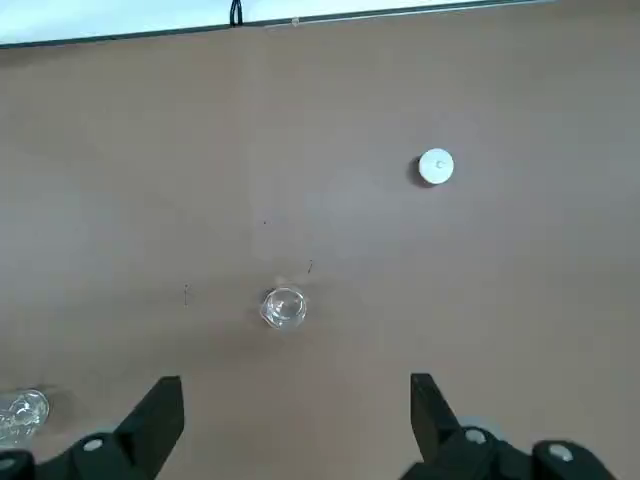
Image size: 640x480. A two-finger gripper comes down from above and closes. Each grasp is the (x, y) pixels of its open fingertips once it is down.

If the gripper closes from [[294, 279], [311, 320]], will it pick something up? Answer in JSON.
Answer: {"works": true}

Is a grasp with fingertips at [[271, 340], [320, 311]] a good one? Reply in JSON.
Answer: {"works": false, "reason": "slips"}

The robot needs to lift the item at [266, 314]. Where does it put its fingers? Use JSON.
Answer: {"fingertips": [[260, 295], [310, 316]]}

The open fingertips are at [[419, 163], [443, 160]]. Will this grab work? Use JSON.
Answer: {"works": false, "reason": "too_narrow"}

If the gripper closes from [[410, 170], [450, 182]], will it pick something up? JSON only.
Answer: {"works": true}

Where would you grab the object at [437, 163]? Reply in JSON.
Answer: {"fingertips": [[421, 148], [443, 188]]}

